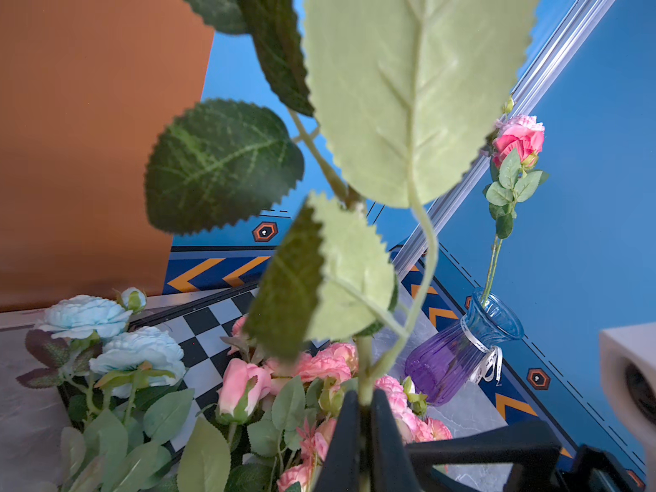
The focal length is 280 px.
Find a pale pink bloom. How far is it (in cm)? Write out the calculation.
Pixel: (240, 371)
Edge pixels: (222, 384), (260, 398)
Size in the image = √((260 - 222)² + (398 - 384)²) = 40 px
True size ≈ 4.3 cm
Depth = focal length × true size / size in the image = 280 × 4.3 / 40 = 30.1 cm
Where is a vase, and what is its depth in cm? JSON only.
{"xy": [443, 362], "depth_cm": 51.0}
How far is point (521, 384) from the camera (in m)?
0.64
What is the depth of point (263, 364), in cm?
35.5
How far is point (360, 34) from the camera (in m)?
0.05
